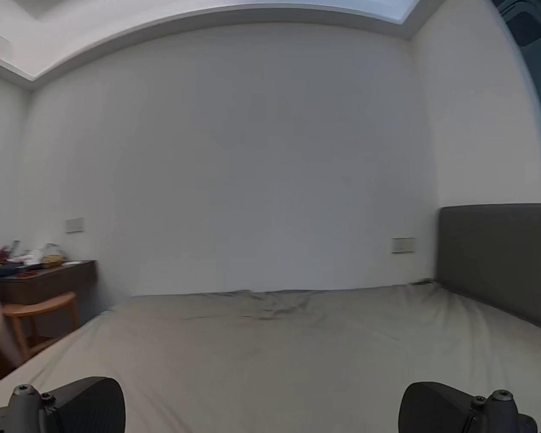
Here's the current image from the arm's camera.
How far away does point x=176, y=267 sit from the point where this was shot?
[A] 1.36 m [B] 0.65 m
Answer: [A]
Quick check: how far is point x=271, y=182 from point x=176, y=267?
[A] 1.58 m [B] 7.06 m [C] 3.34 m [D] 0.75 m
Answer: [D]
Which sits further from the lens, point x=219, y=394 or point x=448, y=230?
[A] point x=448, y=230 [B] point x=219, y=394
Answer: [A]
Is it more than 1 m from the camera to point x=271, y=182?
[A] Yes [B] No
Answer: [A]
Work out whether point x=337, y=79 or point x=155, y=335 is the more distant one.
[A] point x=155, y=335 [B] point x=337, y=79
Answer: [B]
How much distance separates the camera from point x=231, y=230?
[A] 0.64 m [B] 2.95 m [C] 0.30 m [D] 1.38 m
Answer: [D]
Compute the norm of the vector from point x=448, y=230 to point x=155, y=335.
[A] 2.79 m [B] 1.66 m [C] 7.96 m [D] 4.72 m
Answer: [B]
